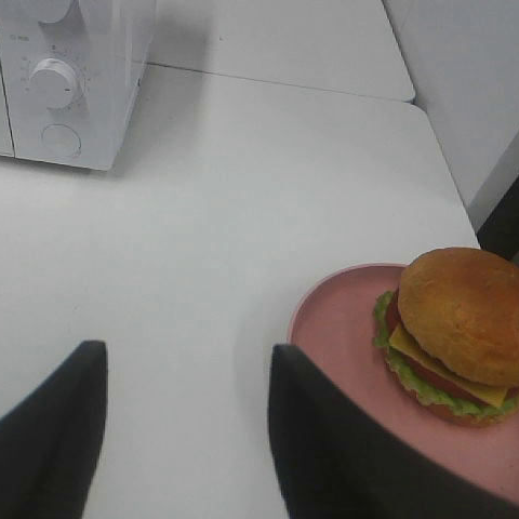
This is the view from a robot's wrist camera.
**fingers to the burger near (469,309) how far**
About 10.4 inches.

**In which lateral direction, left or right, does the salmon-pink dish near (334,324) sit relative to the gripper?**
That's right.

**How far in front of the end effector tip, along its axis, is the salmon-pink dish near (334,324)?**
10.1 inches.

